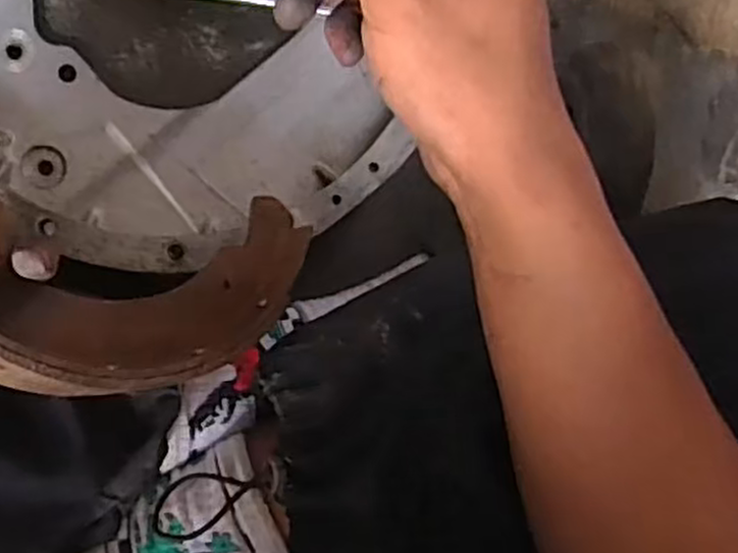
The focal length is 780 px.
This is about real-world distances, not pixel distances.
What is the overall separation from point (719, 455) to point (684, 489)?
2.2cm

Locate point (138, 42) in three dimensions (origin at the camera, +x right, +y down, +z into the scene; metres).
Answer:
(-0.151, -0.150, 0.504)

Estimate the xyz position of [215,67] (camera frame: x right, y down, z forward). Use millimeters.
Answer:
(-103, -136, 517)

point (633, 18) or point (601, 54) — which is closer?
point (601, 54)

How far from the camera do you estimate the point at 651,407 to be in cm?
29.0

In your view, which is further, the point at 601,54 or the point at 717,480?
the point at 601,54

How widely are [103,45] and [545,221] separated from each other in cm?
35.3

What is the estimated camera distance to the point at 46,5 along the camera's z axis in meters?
0.492

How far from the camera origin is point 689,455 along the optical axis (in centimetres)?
29.2

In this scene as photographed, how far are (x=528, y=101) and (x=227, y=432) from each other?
0.252 metres

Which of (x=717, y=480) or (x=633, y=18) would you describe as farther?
(x=633, y=18)

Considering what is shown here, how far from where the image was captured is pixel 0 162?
46.7cm

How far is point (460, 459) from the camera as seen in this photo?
39.5 centimetres

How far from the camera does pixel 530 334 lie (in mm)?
290

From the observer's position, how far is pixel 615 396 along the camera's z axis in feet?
0.943

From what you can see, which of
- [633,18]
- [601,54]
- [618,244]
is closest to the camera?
[618,244]

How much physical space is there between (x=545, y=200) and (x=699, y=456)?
11.3cm

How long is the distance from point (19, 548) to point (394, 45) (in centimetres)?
27.2

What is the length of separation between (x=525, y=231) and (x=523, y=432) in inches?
3.39

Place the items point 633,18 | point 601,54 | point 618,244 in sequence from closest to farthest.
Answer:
point 618,244 < point 601,54 < point 633,18

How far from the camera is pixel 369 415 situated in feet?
1.273

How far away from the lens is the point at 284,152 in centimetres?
50.7

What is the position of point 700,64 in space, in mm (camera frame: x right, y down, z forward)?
(228, -146, 583)
